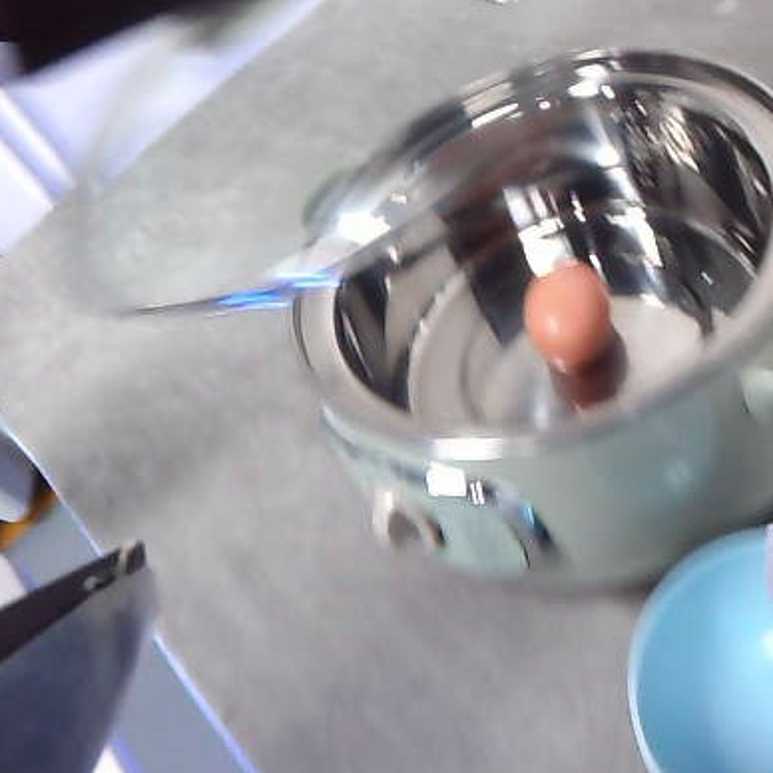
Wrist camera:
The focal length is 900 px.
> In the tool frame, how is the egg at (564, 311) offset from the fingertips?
4.5cm to the right / 4.4cm down / 29.2cm forward.
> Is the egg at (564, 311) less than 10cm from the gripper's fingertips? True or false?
False.
